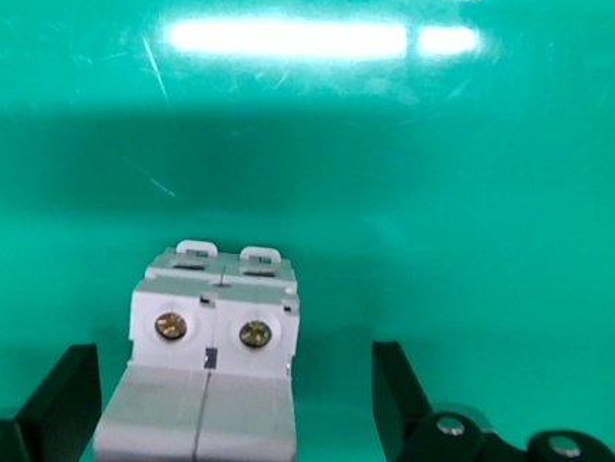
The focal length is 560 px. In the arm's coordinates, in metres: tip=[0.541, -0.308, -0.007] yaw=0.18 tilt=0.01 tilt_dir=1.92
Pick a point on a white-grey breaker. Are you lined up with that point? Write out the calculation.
White-grey breaker: pixel (208, 379)
Where the gripper would land: (234, 360)
Gap right in the picture ≈ -0.003 m
Gap up in the picture ≈ 0.019 m (as if seen from straight overhead; perspective puts the point's pixel below the landing spot)
Picture right, in the arm's axes = (cos(yaw), sin(yaw)) = (cos(0.18), sin(0.18)) = (0.984, 0.179)
Picture up, in the arm's axes = (-sin(yaw), cos(yaw)) = (-0.179, 0.984)
Move = gap right × picture right + gap up × picture up = -0.003 × (0.984, 0.179) + 0.019 × (-0.179, 0.984) = (-0.006, 0.018) m
Target = tip + move = (0.541, -0.308) + (-0.006, 0.018) = (0.535, -0.290) m
Distance to move = √((-0.006)² + 0.018²) = 0.019 m
Lined up (within 0.02 m)? 0.019 < 0.02, so yes
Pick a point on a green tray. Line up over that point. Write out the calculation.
Green tray: pixel (268, 99)
Where the gripper would land: (234, 360)
Gap right in the picture ≈ 0.011 m
Gap up in the picture ≈ 0.077 m
Picture right, in the arm's axes = (cos(yaw), sin(yaw)) = (cos(0.18), sin(0.18)) = (0.984, 0.179)
Picture up, in the arm's axes = (-sin(yaw), cos(yaw)) = (-0.179, 0.984)
Move = gap right × picture right + gap up × picture up = 0.011 × (0.984, 0.179) + 0.077 × (-0.179, 0.984) = (-0.003, 0.078) m
Target = tip + move = (0.541, -0.308) + (-0.003, 0.078) = (0.538, -0.230) m
Distance to move = √((-0.003)² + 0.078²) = 0.078 m
Lined up already (within 0.02 m)? 0.078 ≥ 0.02, so no
